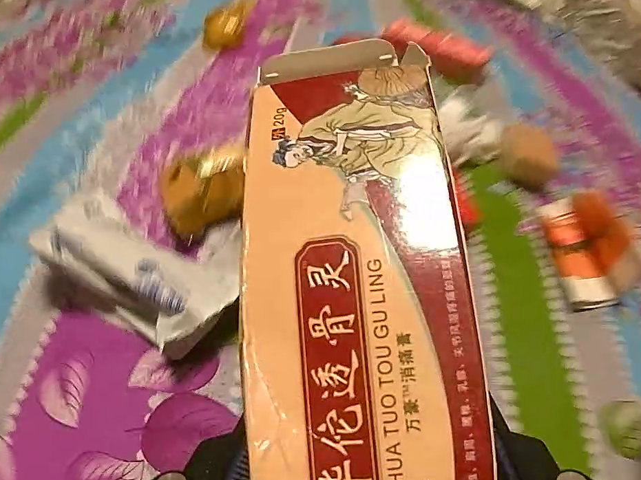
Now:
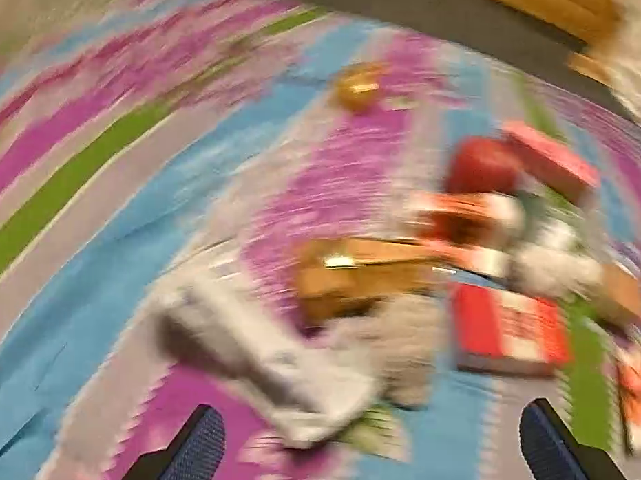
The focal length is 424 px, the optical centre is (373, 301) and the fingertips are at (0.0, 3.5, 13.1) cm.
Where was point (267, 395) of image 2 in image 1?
[142, 314]
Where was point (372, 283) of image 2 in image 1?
[240, 183]
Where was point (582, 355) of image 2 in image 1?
[497, 217]
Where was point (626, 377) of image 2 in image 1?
[555, 233]
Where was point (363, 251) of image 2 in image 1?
[224, 154]
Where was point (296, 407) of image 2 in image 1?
[162, 314]
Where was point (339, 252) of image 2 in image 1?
[206, 161]
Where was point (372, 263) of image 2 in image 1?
[239, 163]
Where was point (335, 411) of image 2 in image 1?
[206, 312]
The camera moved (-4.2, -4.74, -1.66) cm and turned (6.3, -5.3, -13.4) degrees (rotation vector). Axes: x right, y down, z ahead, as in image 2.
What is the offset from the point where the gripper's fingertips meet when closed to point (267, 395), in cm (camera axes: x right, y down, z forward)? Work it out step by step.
Same point in image 1: (142, 314)
Lens distortion: too large to triangulate
Depth by eye ≈ 21.9 cm
Right of the camera ≈ -5.7 cm
Down from the camera ≈ 5.1 cm
Offset = (right, down, depth) - fingertips = (-5.7, 5.1, 21.9) - (0.0, 3.5, 13.1) = (-5.7, 1.6, 8.8) cm
Between the fingers? no
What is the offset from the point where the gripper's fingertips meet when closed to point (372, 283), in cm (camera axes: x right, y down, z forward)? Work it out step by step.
Same point in image 1: (240, 183)
Lens distortion: too large to triangulate
Depth by eye ≈ 26.0 cm
Right of the camera = (x - centre x) × depth / focal length = (372 - 373) × 26.0 / 424 = -0.1 cm
Down from the camera = (y - centre y) × depth / focal length = (283 - 301) × 26.0 / 424 = -1.1 cm
Offset = (right, down, depth) - fingertips = (-0.1, -1.1, 26.0) - (0.0, 3.5, 13.1) = (-0.1, -4.6, 12.9) cm
Between the fingers? no
